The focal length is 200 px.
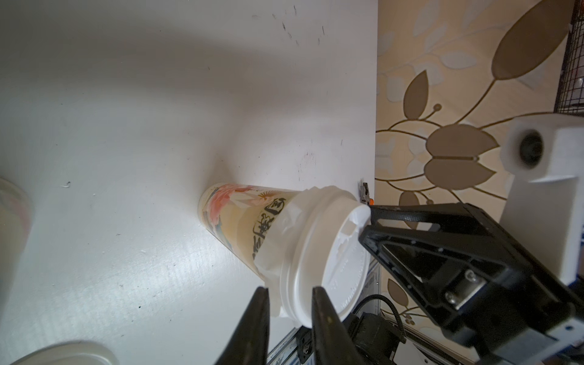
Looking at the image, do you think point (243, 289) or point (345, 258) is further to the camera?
point (243, 289)

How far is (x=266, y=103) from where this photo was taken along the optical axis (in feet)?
0.955

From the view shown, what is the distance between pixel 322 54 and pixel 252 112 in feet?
0.618

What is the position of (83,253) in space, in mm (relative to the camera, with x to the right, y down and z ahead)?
(-179, 57, 175)

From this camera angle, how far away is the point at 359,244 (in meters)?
0.152

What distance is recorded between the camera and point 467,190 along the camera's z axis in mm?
494

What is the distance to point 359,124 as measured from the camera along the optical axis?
0.486m

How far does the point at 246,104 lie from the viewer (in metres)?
0.269

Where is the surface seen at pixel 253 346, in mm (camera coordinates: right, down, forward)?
(-12, 47, 63)

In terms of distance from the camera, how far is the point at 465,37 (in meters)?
0.446

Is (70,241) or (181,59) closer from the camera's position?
(70,241)

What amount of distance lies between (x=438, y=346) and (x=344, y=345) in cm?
81.5

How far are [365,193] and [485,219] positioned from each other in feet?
1.168

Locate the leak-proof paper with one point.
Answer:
(269, 243)

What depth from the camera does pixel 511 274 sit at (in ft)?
0.407

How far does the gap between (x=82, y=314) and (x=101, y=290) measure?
20mm

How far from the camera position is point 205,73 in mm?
228

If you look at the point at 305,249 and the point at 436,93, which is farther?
the point at 436,93
